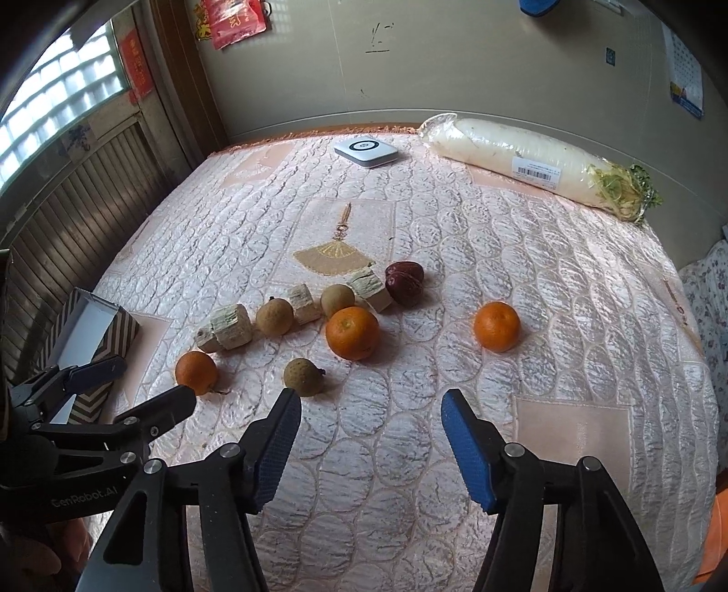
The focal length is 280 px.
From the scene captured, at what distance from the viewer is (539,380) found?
159 mm

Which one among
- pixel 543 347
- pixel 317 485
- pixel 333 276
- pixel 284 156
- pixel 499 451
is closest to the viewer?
pixel 499 451

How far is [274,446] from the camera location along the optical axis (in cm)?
8.3

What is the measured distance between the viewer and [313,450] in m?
0.155

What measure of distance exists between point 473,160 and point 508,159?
0.050m

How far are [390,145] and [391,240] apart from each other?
7.80 inches

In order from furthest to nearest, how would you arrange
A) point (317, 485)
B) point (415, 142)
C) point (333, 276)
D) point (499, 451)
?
1. point (415, 142)
2. point (333, 276)
3. point (317, 485)
4. point (499, 451)

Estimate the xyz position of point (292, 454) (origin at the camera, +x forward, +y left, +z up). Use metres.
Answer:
(0.155, 0.045, -0.080)

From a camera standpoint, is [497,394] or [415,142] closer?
[497,394]

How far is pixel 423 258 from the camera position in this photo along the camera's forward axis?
0.228m

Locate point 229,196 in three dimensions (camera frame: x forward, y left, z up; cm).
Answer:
(35.1, 20.3, 18.8)

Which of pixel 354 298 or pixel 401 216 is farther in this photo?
pixel 401 216

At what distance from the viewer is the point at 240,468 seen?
0.069 m

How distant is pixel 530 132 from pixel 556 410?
12.15 inches

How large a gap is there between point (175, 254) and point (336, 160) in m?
0.260

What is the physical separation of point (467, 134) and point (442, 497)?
36.2 cm

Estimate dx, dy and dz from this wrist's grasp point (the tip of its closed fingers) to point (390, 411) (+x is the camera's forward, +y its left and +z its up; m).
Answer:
(0.035, -0.014, -0.017)

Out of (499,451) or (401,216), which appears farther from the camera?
(401,216)

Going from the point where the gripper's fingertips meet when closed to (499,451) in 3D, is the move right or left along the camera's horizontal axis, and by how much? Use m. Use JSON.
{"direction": "right", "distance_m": 0.039}

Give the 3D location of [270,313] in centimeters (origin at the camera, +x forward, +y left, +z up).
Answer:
(18.8, 6.7, 0.7)

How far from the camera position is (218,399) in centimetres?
18.0

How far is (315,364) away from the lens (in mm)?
187

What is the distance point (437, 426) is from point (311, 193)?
289 millimetres

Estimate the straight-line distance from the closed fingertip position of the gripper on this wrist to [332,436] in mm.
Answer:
49

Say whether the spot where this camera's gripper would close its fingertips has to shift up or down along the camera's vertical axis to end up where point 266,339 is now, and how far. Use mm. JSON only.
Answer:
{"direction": "up", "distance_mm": 24}

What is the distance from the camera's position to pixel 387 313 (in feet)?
0.664

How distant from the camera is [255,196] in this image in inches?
12.94
